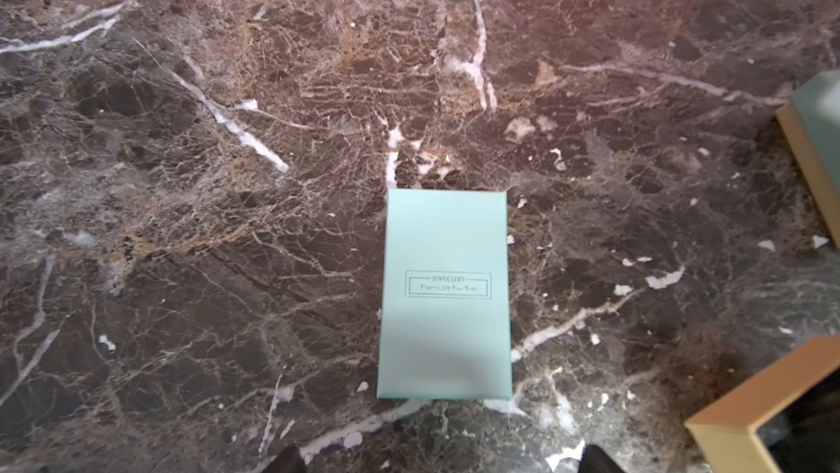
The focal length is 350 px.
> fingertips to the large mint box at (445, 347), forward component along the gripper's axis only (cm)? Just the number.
4.5
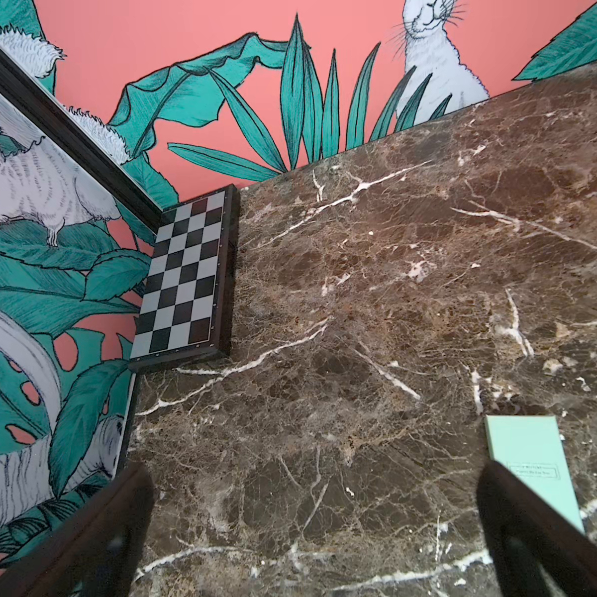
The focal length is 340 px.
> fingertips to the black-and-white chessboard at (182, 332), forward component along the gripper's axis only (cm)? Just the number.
31.9
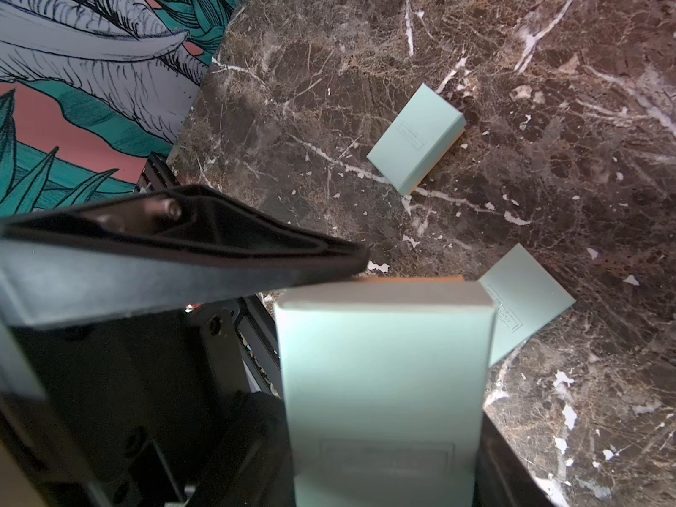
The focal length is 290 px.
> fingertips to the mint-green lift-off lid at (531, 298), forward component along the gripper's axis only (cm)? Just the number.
10.7
